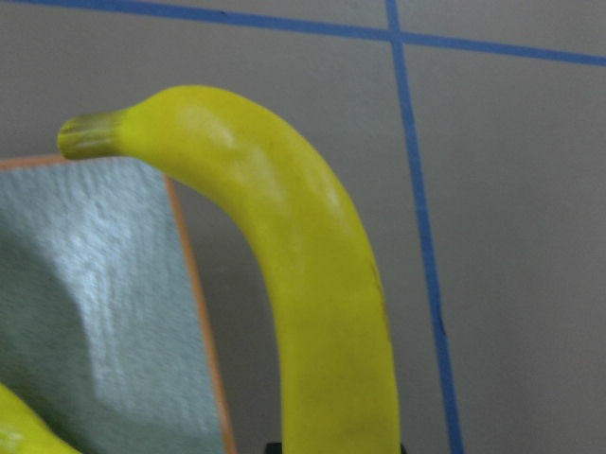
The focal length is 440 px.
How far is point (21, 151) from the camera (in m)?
0.26
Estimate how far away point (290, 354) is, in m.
0.10
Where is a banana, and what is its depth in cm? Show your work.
Location: (206, 136)
Endpoints: (149, 98), (399, 434)
Size in pixels = √((399 - 149)² + (434 - 98)²) = 419 px
Physical size ≈ 10.4 cm
Distance from the camera = focal length · physical size / size in pixels = 440 · 10.4 / 419 = 10.9 cm
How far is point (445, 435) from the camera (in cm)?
30.0
